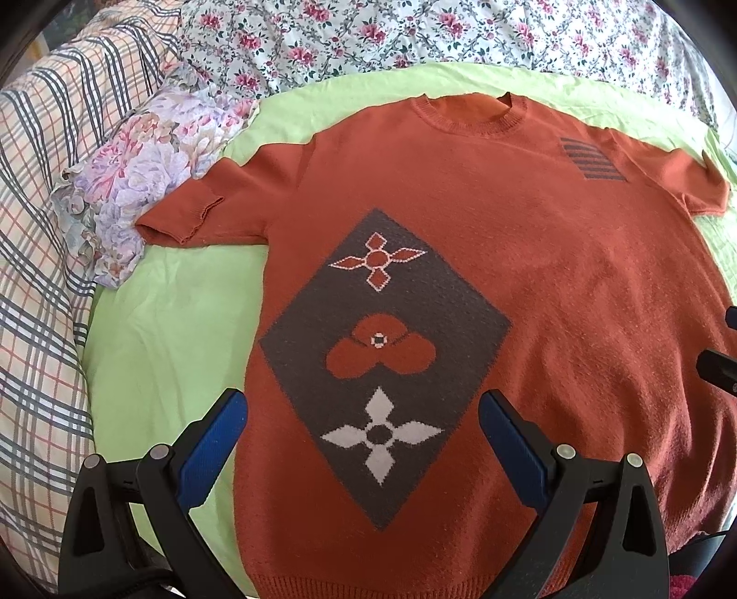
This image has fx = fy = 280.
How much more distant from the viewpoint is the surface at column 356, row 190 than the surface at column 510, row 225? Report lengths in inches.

2.6 inches.

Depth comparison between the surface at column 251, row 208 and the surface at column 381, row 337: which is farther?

The surface at column 251, row 208.

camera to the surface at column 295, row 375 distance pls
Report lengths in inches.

7.4 inches.

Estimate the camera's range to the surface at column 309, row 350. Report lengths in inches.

7.7 inches.

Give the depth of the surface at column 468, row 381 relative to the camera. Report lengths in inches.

6.2 inches.

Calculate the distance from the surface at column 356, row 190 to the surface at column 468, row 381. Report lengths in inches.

8.4 inches.

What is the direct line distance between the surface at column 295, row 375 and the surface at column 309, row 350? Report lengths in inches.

0.8 inches.

